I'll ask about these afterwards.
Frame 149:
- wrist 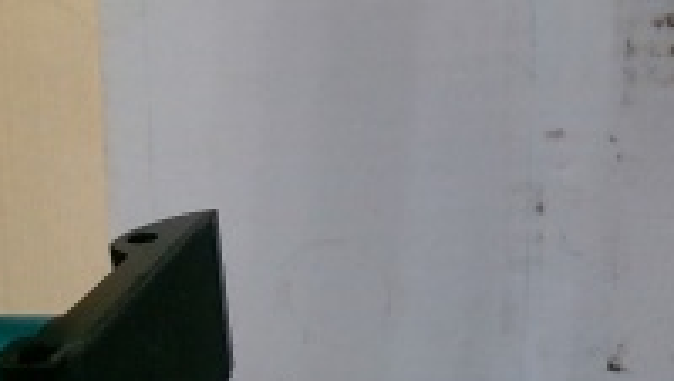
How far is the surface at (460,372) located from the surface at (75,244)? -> 22 cm
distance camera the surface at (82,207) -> 41 cm
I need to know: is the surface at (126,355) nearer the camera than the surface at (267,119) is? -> Yes
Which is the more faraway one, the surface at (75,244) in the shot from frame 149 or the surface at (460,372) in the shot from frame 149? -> The surface at (75,244) in the shot from frame 149
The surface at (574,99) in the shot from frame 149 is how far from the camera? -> 30 cm
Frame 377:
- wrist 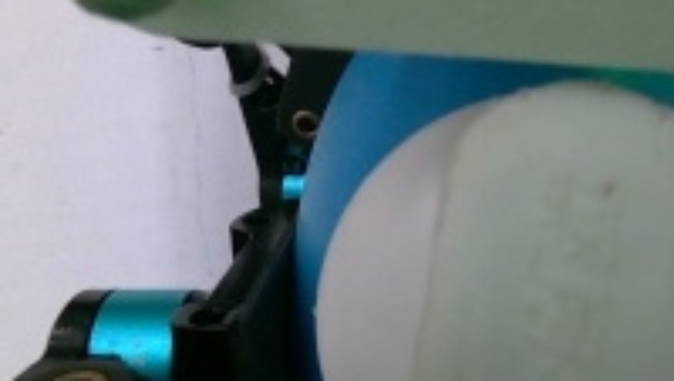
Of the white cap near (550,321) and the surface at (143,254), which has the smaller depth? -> The white cap near (550,321)
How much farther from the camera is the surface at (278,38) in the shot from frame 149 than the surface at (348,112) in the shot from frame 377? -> 25 cm
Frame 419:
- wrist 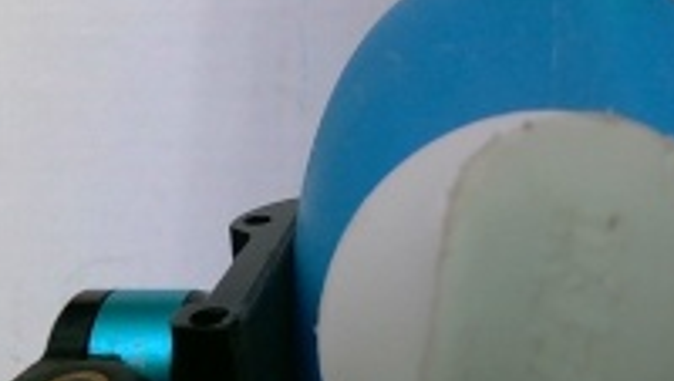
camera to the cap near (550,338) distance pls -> 6 cm
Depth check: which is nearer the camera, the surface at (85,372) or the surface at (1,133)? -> The surface at (85,372)
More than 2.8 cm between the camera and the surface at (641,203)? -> Yes
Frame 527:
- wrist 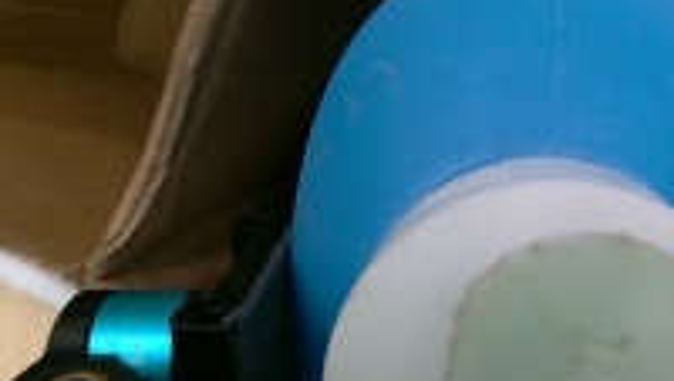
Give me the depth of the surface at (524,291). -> 6 cm
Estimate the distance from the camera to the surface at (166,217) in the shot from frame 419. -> 36 cm
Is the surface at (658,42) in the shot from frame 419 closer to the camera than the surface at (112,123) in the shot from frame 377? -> Yes
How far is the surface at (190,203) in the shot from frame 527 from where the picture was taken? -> 16 cm
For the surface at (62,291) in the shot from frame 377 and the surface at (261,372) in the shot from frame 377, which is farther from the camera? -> The surface at (62,291) in the shot from frame 377
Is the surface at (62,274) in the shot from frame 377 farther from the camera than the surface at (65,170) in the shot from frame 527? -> Yes
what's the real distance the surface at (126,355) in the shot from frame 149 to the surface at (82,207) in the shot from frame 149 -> 35 cm
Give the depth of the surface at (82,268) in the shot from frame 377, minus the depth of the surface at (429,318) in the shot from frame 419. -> 23 cm
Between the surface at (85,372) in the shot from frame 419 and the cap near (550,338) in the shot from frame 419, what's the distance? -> 5 cm
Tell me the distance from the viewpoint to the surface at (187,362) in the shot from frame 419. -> 8 cm
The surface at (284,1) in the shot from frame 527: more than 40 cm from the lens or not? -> No
